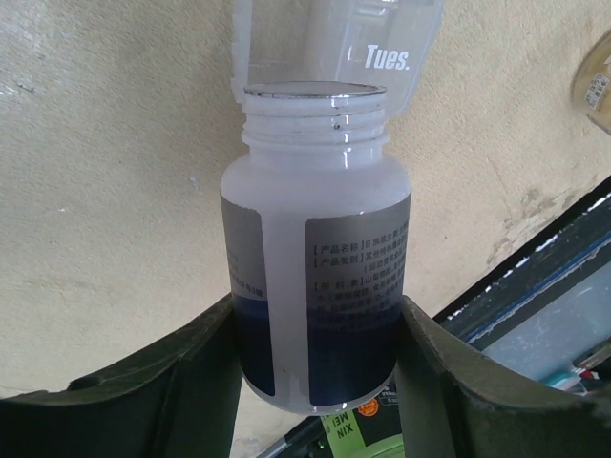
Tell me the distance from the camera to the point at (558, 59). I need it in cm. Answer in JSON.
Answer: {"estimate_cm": 17.1}
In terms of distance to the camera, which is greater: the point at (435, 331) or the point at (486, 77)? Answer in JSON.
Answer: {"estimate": "point at (486, 77)"}
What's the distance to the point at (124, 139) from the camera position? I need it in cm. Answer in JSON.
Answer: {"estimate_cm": 14.1}
